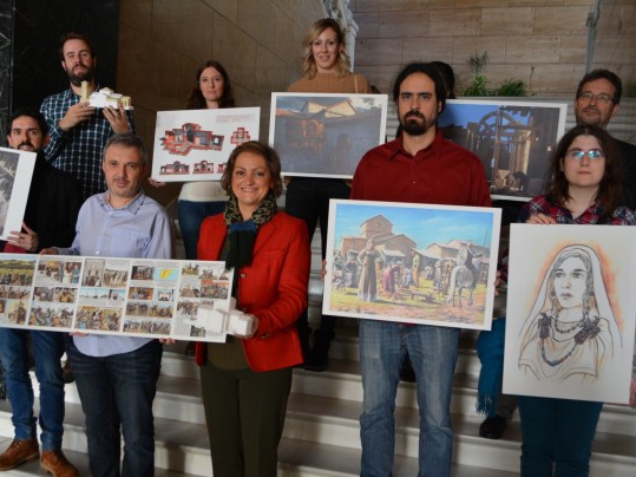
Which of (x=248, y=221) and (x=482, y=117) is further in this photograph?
(x=482, y=117)

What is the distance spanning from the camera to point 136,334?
2.37 m

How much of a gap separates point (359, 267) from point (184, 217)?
5.47 ft

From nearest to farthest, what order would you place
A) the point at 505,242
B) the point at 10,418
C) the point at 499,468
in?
1. the point at 499,468
2. the point at 10,418
3. the point at 505,242

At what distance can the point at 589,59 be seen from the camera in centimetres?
1144

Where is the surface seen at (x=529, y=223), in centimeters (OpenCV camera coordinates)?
(75, -5, 223)

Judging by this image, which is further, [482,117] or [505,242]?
[505,242]

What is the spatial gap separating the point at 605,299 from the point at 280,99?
1936 millimetres

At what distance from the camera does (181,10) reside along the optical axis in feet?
20.4

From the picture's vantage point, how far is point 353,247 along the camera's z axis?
234cm

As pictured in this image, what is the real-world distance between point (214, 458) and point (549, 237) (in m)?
1.55

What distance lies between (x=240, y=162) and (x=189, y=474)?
1.81 m

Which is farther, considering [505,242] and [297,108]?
[505,242]

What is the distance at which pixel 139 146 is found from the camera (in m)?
2.60

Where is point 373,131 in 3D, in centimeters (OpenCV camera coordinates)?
(29, -56, 323)

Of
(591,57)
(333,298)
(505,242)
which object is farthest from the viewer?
(591,57)

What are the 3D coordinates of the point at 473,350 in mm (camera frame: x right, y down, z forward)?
(939, 674, 3762)

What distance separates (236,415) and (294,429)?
3.41ft

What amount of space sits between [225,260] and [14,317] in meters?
0.98

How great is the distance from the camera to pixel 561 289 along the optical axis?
219 centimetres

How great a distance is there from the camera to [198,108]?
3.71 metres

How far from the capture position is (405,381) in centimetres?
351

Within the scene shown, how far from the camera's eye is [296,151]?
3.30 meters
